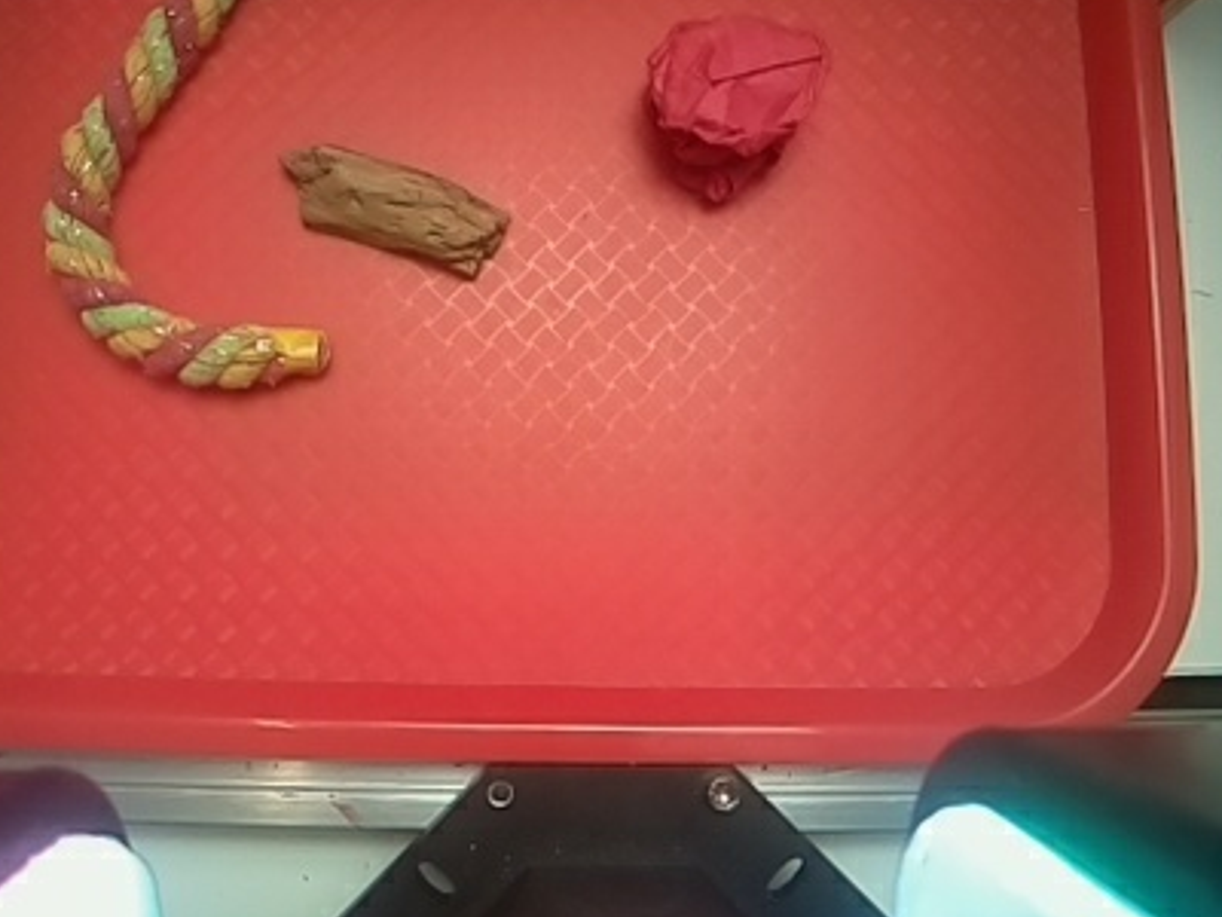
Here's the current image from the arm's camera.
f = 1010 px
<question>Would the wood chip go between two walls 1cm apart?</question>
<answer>No</answer>
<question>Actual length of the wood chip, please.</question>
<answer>6.6cm</answer>
